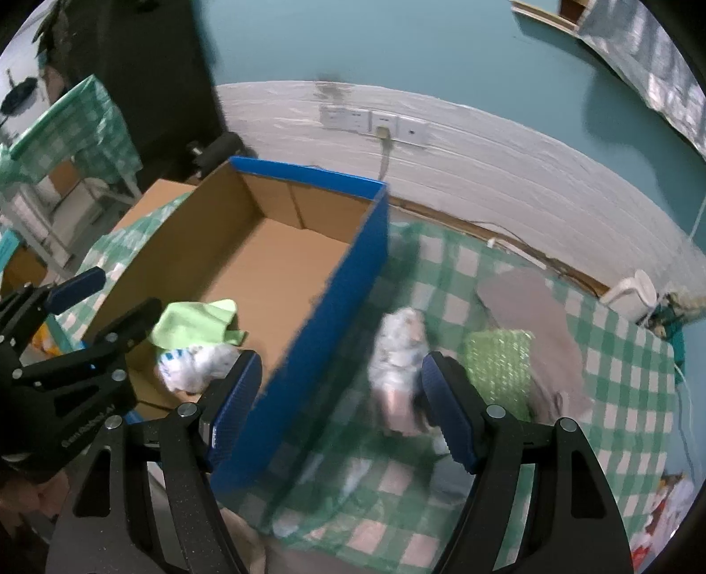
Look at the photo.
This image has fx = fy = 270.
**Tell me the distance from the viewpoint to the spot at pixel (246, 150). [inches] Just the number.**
40.2

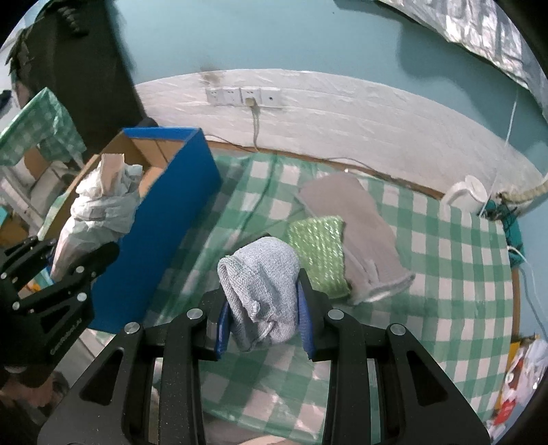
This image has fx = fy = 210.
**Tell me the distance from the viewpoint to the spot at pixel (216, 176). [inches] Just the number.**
13.7

